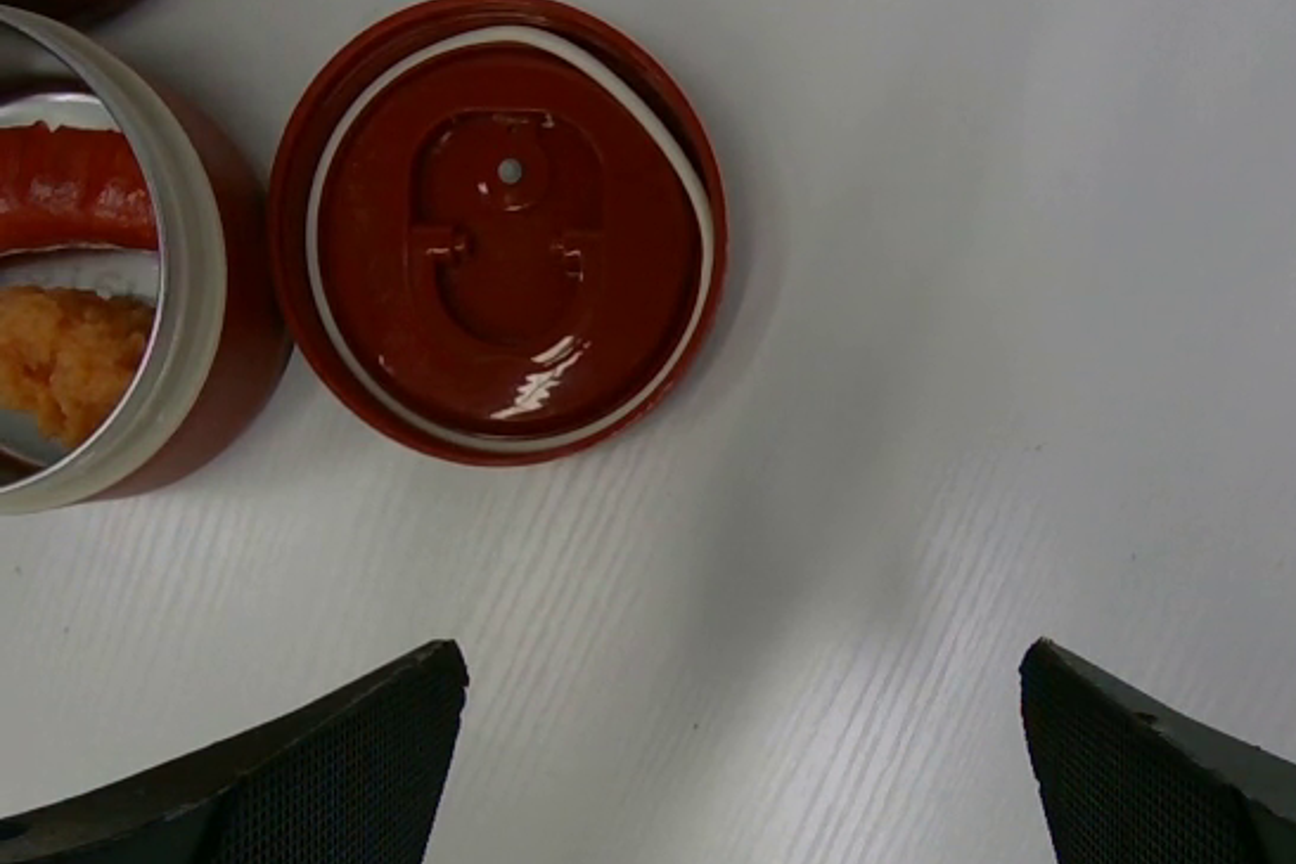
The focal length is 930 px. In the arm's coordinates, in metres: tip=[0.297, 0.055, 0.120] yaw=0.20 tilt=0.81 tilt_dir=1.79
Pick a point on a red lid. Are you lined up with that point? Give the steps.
Red lid: at (498, 202)
Going straight down, the gripper lands at: (747, 581)
Gap right in the picture: about -0.066 m
Gap up in the picture: about 0.099 m
Picture right, in the arm's axes = (cos(yaw), sin(yaw)) = (cos(0.20), sin(0.20)) = (0.980, 0.199)
Picture up, in the arm's axes = (-sin(yaw), cos(yaw)) = (-0.199, 0.980)
Move = gap right * picture right + gap up * picture up = -0.066 * (0.980, 0.199) + 0.099 * (-0.199, 0.980) = (-0.084, 0.084) m
Goal = tip + move = (0.297, 0.055) + (-0.084, 0.084) = (0.213, 0.139) m
Length of the move = sqrt((-0.084)^2 + 0.084^2) = 0.119 m
Lined up (within 0.02 m)? 0.119 >= 0.02, so no
